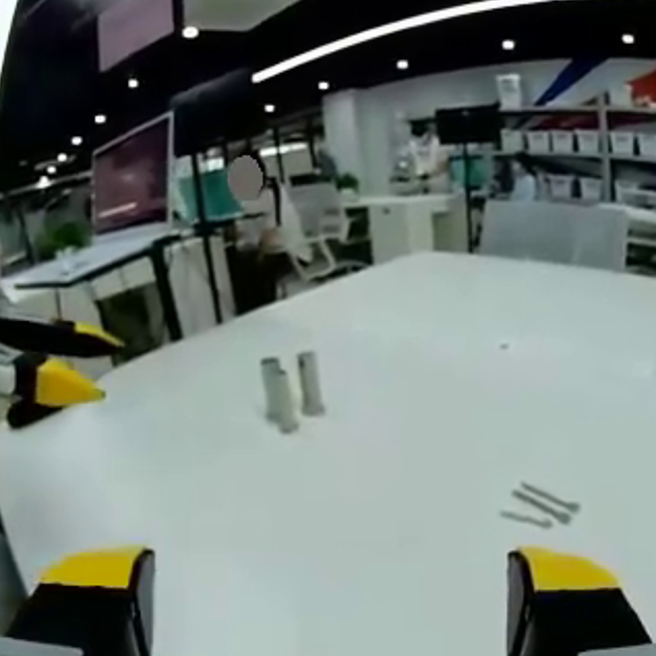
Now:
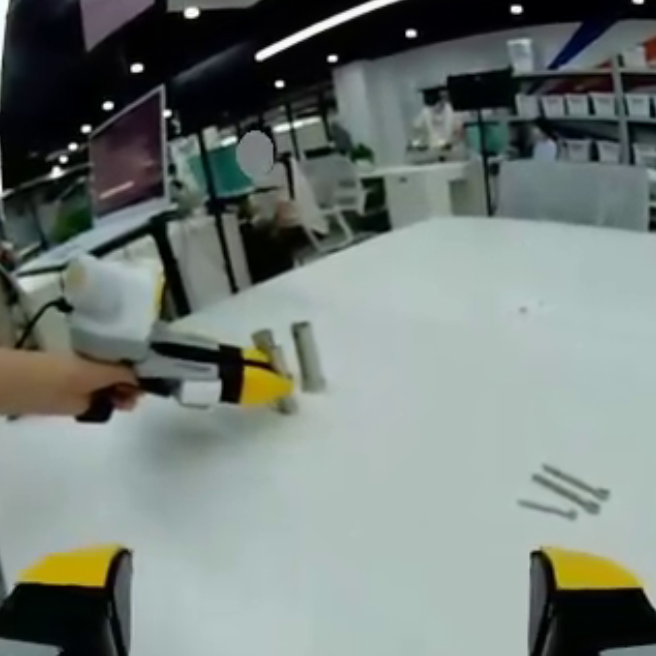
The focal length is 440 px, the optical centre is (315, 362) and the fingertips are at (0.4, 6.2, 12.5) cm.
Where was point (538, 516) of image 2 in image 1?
[516, 525]
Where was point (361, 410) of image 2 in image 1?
[353, 433]
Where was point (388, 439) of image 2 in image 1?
[381, 460]
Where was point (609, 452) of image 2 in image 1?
[582, 473]
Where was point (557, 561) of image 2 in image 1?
[535, 562]
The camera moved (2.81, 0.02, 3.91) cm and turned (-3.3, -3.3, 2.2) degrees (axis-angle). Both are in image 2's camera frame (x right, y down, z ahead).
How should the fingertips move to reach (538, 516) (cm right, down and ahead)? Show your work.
Same point in image 1: (516, 525)
Lens distortion: large, but it mostly cancels out here
Corrected for the turn = (516, 525) rotated by (3.3, 3.3, -2.2) degrees = (549, 493)
Shift in y = 493 - 516 = -23 px
Pixels from centre = 493 - 362 = 131 px
Depth = (focal length × move down - pixels from centre × move ahead) / shift = (440 × 0.02 - 131 × 3.91) / (-23) = (8.8 - 512.21) / (-23) = -503.41 / (-23) = 21.9 cm
Right of the camera ≈ 12.8 cm
Down from the camera ≈ 8.9 cm
From the fingertips = (right, down, depth) - fingertips = (12.8, 8.9, 21.9) - (0.4, 6.2, 12.5) = (12.4, 2.7, 9.4) cm
Between the fingers? no
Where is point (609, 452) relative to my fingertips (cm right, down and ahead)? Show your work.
Same point in image 1: (582, 473)
Lens distortion: too large to triangulate
Depth ≈ 25.7 cm
Right of the camera ≈ 20.8 cm
Down from the camera ≈ 6.4 cm
From the fingertips = (right, down, depth) - fingertips = (20.8, 6.4, 25.7) - (0.4, 6.2, 12.5) = (20.4, 0.2, 13.2) cm
Between the fingers? no
